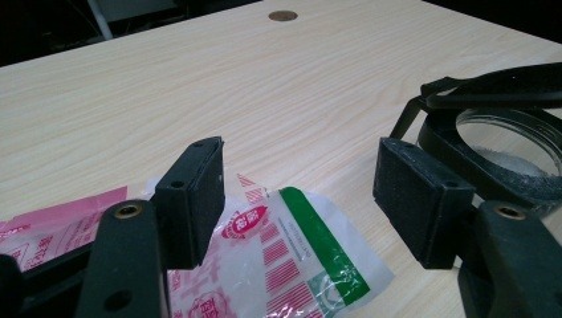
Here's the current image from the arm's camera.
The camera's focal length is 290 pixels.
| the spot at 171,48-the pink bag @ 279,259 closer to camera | the pink bag @ 279,259 |
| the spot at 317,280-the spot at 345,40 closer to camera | the spot at 317,280 |
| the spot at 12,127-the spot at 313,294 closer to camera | the spot at 313,294 |
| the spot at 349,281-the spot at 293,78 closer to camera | the spot at 349,281 |
